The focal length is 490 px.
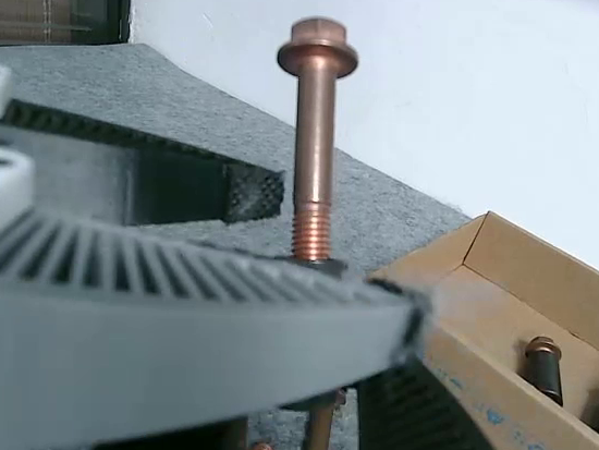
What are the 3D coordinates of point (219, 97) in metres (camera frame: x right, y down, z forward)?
(-0.096, -0.154, 0.603)

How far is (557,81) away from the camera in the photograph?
387 millimetres

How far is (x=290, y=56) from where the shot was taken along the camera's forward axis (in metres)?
0.108

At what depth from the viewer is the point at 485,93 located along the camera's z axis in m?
0.427

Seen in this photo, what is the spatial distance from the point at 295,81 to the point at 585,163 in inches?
12.20

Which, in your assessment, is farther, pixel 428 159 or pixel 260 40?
pixel 260 40

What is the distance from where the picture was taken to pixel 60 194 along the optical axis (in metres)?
0.104

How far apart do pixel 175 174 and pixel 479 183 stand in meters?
0.393

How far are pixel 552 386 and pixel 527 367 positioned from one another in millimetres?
23

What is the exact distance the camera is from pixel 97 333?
48 mm

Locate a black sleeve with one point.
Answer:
[318,264]

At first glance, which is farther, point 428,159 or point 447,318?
point 428,159

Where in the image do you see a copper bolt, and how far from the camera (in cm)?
(315, 151), 10.6 cm

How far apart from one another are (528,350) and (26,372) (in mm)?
306

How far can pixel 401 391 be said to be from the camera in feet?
0.306

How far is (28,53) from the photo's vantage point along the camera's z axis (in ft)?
1.952

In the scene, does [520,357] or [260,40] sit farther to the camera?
[260,40]

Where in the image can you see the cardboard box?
(536, 403)

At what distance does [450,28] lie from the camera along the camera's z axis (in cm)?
43.0

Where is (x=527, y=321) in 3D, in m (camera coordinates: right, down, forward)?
(0.160, 0.068, 0.336)
